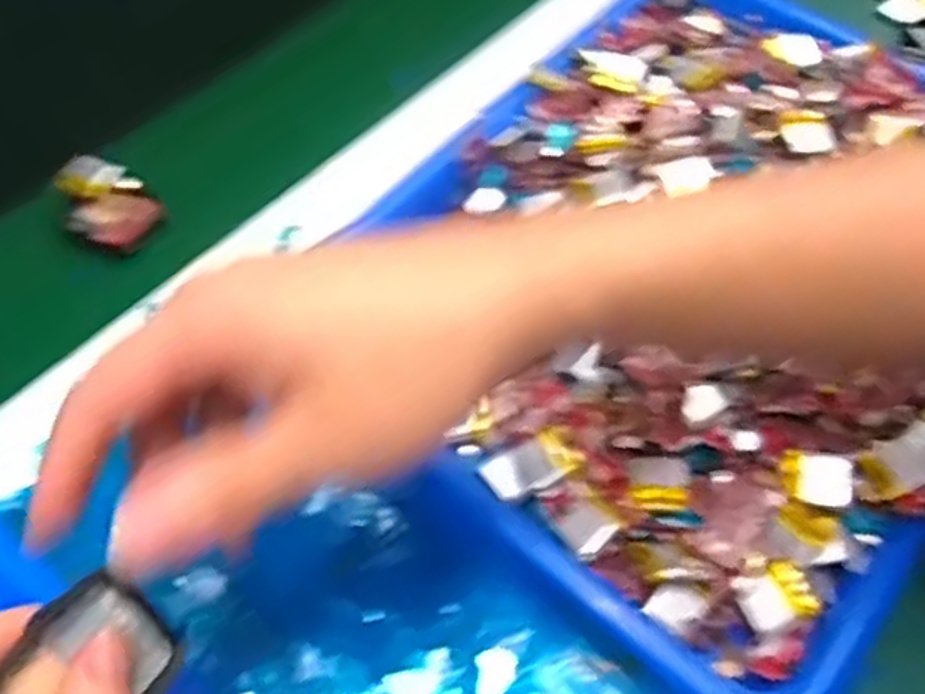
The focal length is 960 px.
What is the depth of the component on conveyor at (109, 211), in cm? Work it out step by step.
Edge pixels: (65, 163), (140, 245)
Actual size ~ 5.3 cm
Size in pixels = sqrt((140 - 65)**2 + (245 - 163)**2) = 111 px
Distance = focal length * actual size / size in pixels = 960 * 5.3 / 111 = 45.8 cm
